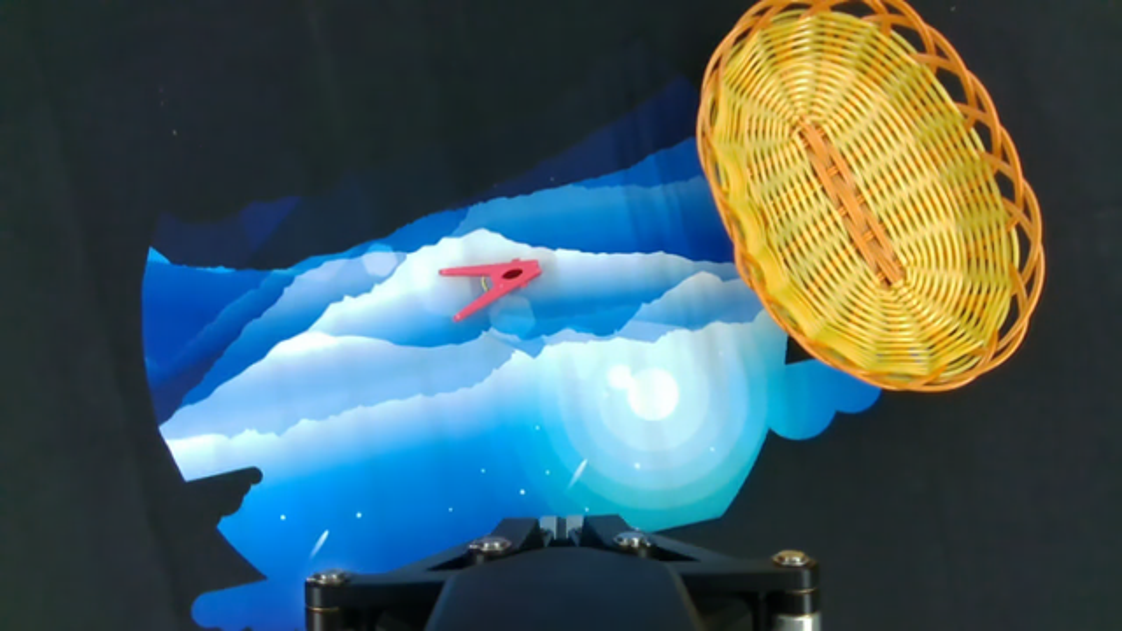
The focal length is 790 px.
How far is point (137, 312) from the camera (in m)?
0.456
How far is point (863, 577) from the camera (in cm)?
44.1
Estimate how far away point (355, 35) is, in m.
0.452
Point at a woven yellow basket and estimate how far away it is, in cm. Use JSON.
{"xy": [873, 195], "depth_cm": 43.1}
